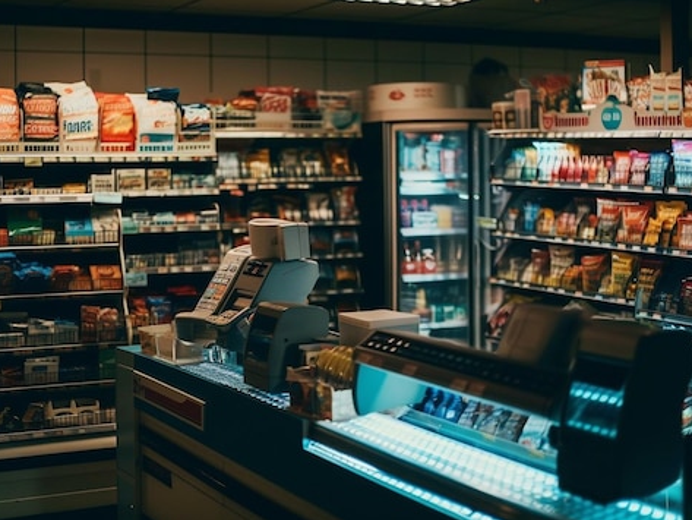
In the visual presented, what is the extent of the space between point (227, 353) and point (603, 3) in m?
4.90

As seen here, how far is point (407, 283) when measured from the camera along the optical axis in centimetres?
897

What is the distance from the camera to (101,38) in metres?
8.23

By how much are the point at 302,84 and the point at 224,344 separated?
14.8ft

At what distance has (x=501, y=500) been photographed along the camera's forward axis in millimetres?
2923

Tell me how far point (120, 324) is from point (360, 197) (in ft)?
8.85

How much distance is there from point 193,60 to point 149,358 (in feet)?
12.9

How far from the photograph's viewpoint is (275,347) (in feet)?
14.0

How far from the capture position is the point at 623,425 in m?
2.81

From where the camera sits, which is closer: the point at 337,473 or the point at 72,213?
the point at 337,473

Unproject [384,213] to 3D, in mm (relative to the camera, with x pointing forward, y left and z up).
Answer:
(8615, -298, 366)

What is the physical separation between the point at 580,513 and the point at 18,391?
484cm

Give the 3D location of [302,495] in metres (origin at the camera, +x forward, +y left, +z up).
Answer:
(3.85, 0.15, -0.82)

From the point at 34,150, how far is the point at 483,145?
3539 mm

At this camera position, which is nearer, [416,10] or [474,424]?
[474,424]

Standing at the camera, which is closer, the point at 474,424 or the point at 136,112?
the point at 474,424

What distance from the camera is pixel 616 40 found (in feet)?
35.7

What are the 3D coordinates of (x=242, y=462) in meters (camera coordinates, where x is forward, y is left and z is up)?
(4.30, 0.41, -0.79)

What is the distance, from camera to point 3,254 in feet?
22.3

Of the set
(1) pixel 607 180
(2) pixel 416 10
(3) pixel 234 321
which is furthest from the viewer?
(2) pixel 416 10

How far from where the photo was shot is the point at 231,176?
8.06 metres

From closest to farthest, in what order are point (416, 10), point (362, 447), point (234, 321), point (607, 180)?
point (362, 447) < point (234, 321) < point (607, 180) < point (416, 10)

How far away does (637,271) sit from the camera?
6.96 m
